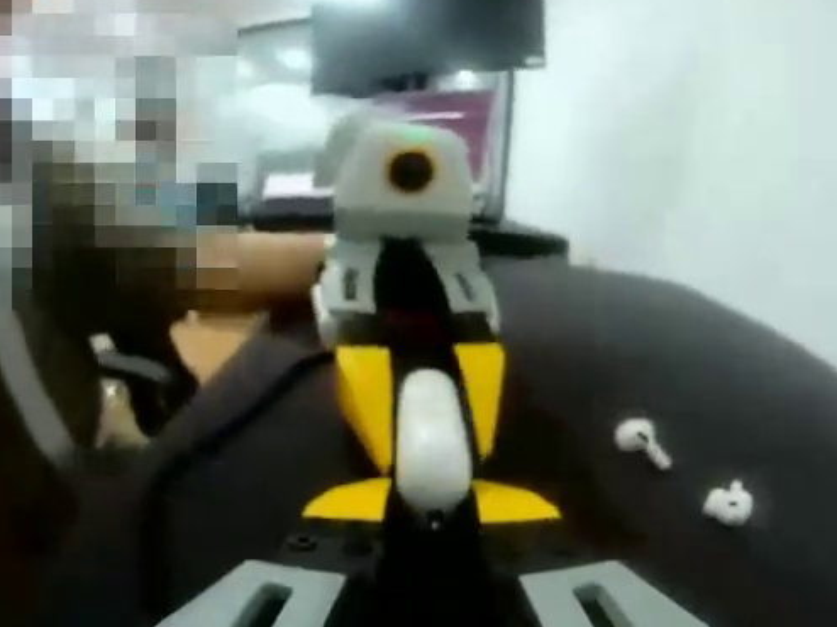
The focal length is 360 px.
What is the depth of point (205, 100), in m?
2.021
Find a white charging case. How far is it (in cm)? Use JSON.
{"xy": [432, 448], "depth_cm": 9.6}
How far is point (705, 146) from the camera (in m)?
0.524
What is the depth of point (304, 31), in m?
1.953
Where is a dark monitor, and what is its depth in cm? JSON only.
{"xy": [432, 11], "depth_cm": 54.6}
